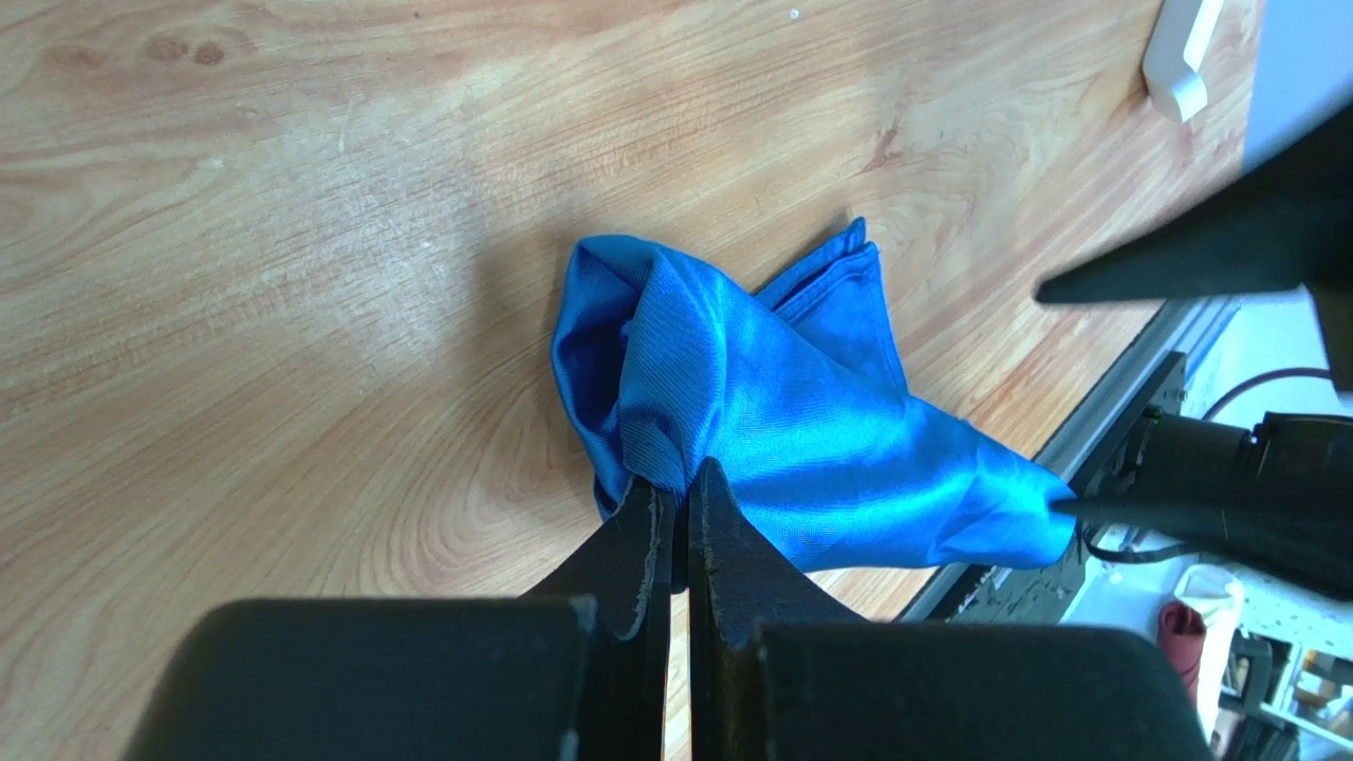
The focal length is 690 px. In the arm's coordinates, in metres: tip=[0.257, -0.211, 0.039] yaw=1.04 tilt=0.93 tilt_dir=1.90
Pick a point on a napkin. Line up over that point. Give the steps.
Napkin: at (761, 413)
Where the gripper would land: (594, 438)
Offset right in the image ≈ 0.029 m
Offset up in the image ≈ 0.008 m
Image right, in the arm's axes = (cos(yaw), sin(yaw)) = (cos(1.04), sin(1.04)) = (0.506, 0.862)
Image up, in the arm's axes = (-sin(yaw), cos(yaw)) = (-0.862, 0.506)
Move = offset right · image right + offset up · image up = 0.029 · (0.506, 0.862) + 0.008 · (-0.862, 0.506) = (0.008, 0.029) m
Target = tip + move = (0.257, -0.211) + (0.008, 0.029) = (0.265, -0.182) m
Length of the move = √(0.008² + 0.029²) = 0.030 m
Lined up already (within 0.02 m)? 0.030 ≥ 0.02, so no
